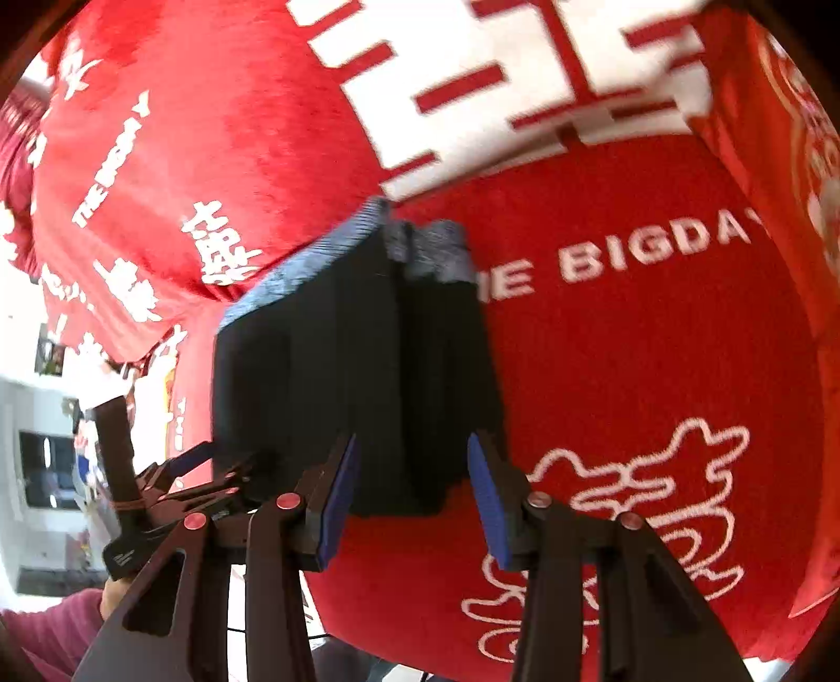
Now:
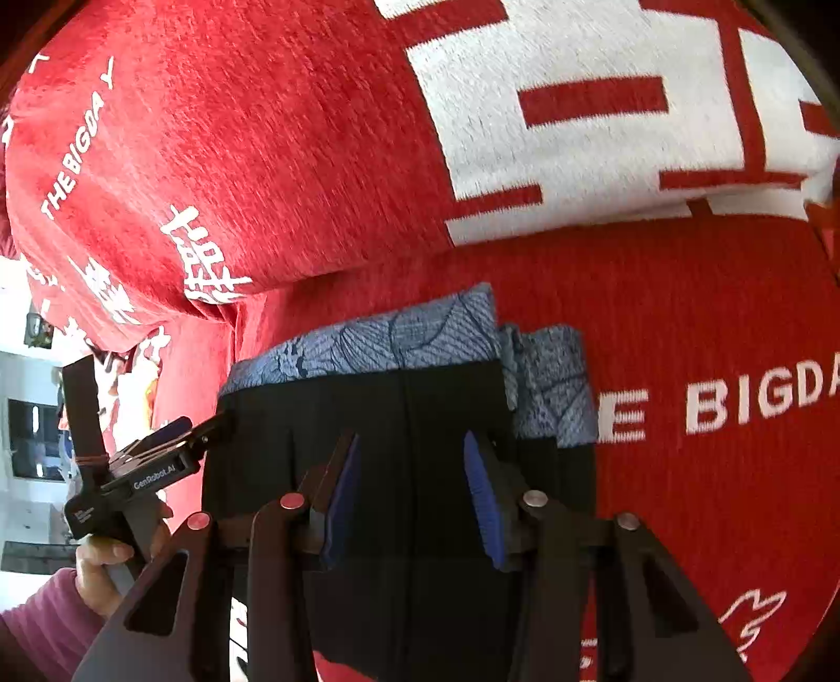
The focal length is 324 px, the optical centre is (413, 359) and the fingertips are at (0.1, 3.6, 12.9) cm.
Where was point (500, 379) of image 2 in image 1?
[385, 243]
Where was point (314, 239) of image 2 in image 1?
[303, 211]
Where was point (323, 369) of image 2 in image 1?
[300, 280]
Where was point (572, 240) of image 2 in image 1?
[474, 183]
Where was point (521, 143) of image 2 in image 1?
[418, 128]
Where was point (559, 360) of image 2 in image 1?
[441, 237]
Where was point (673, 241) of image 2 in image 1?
[551, 168]
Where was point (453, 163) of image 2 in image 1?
[381, 147]
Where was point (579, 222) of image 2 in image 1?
[473, 170]
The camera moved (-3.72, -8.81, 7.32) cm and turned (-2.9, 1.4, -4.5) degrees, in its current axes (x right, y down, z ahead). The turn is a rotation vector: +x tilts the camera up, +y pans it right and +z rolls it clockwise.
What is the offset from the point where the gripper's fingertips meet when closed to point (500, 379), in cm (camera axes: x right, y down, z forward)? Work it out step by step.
Same point in image 1: (385, 243)
Lens distortion: small
Without the rotation = (385, 243) rotated by (2.9, -1.4, 4.5) degrees = (386, 222)
Parallax in y = 222 - 379 = -157 px
Pixels from centre = 222 - 359 = -137 px
Depth = (focal length · move down - pixels from centre · move ahead) / parallax = (324 · (-8.81) - (-137) · 7.32) / (-157) = (-2854.44 - (-1002.84)) / (-157) = -1851.6 / (-157) = 11.8 cm
Right of the camera = (x - centre x) · depth / focal length = (500 - 413) · 11.8 / 324 = 3.2 cm
Down from the camera = (y - centre y) · depth / focal length = (379 - 359) · 11.8 / 324 = 0.7 cm
From the fingertips = (right, down, depth) - fingertips = (3.2, 0.7, 11.8) - (0.1, 3.6, 12.9) = (3.1, -2.9, -1.1) cm
Would closing now pinch that exact spot? no
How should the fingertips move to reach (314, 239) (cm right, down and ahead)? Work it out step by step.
Same point in image 1: (303, 211)
Lens distortion: too large to triangulate
Depth ≈ 19.7 cm
Right of the camera ≈ -6.5 cm
Down from the camera ≈ -7.9 cm
From the fingertips = (right, down, depth) - fingertips = (-6.5, -7.9, 19.7) - (0.1, 3.6, 12.9) = (-6.6, -11.5, 6.8) cm
Would closing now pinch that exact spot? no
